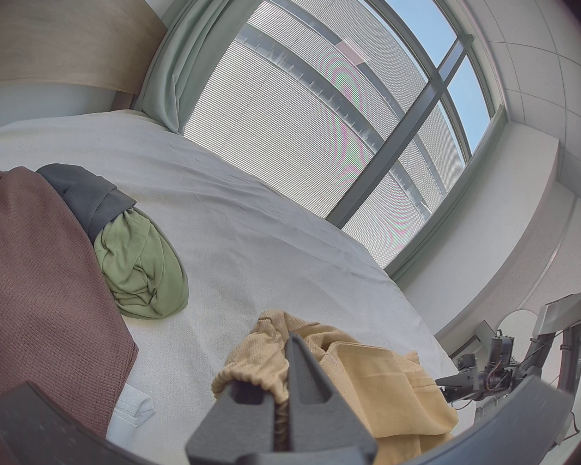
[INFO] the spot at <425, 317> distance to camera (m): 1.504
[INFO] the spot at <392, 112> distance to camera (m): 1.194
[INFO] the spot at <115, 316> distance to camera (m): 0.109
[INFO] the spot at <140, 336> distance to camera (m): 0.124
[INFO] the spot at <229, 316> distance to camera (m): 0.218
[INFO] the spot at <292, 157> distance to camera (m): 1.173
